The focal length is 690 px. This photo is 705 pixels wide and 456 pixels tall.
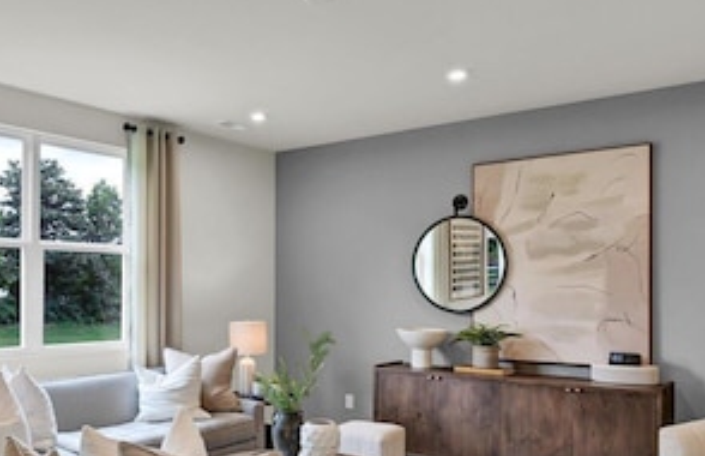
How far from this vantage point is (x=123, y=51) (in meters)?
3.86

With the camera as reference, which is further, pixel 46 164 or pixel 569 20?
pixel 46 164

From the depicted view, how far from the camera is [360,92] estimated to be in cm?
493

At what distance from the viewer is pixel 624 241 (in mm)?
5210

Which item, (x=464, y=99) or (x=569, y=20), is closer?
(x=569, y=20)

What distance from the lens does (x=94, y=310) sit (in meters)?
5.01

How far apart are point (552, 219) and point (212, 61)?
2.81 m

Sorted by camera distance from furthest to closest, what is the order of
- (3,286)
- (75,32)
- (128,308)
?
(128,308)
(3,286)
(75,32)

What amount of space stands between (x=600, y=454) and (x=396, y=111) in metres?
2.78

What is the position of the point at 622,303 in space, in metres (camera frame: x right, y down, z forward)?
(1.80, 0.55, 5.17)

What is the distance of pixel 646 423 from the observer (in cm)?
457

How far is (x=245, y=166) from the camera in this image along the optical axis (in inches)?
258

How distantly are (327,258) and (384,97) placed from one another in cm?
192

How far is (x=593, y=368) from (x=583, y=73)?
1.94m

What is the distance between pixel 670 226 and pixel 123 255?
389 centimetres

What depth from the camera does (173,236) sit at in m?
5.48

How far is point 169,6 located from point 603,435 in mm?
3681

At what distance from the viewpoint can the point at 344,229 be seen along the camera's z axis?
6455 mm

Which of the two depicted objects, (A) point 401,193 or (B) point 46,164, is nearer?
(B) point 46,164

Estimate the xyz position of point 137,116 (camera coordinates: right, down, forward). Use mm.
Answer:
(-1700, -871, 5322)

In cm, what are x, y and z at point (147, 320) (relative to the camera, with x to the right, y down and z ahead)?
(-161, 72, 517)

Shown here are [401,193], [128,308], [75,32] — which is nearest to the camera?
[75,32]

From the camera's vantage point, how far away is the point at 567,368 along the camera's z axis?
210 inches
